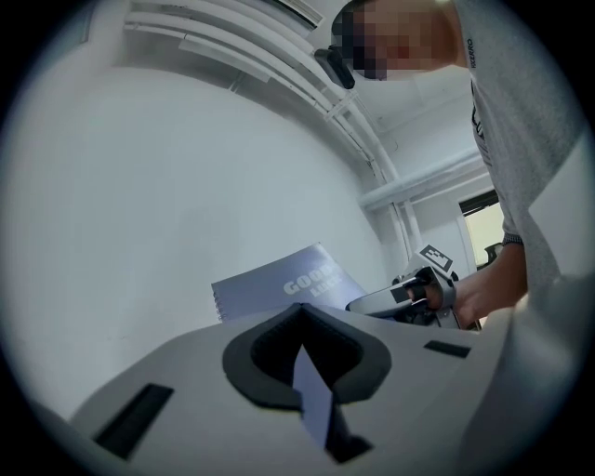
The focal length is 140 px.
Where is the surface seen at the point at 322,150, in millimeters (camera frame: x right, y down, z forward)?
(247, -889, 1294)

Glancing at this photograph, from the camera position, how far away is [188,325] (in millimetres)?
323

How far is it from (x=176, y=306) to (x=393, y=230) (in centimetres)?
210.5

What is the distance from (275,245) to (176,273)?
1.369 feet

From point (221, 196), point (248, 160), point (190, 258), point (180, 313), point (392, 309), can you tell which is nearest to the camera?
point (392, 309)

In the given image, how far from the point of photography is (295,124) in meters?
1.124

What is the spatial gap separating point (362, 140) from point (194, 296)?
6.527 ft

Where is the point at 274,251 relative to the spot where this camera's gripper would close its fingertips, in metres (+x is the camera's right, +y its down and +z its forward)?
(-0.116, 0.015, 0.532)

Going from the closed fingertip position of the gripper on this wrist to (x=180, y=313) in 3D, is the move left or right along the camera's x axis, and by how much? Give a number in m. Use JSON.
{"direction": "left", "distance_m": 0.364}

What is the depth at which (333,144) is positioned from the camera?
5.100 feet

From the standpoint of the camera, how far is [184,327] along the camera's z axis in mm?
312

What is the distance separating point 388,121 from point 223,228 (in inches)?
96.99

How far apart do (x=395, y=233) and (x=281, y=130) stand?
1.742 m

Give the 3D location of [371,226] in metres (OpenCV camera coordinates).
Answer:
(0.898, -0.127, 1.601)

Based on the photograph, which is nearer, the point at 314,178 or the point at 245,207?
the point at 245,207

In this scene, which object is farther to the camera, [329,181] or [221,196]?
[329,181]

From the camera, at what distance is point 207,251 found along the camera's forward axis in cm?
44.3

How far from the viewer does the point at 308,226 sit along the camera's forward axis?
2.789 ft

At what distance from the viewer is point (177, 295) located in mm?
332

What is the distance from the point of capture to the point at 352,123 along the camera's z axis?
128.5 cm

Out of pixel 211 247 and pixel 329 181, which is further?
pixel 329 181

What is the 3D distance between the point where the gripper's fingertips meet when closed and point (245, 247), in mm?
491

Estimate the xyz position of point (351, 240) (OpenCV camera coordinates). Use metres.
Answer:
(0.465, 0.031, 1.167)

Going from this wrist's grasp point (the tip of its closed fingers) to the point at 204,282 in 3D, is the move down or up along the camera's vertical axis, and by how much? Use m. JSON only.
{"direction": "down", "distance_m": 0.098}

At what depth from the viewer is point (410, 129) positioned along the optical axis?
50.73 inches

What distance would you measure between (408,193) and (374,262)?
33.41 inches

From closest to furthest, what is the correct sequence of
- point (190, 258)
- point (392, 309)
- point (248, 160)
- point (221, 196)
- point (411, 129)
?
point (392, 309)
point (190, 258)
point (221, 196)
point (248, 160)
point (411, 129)
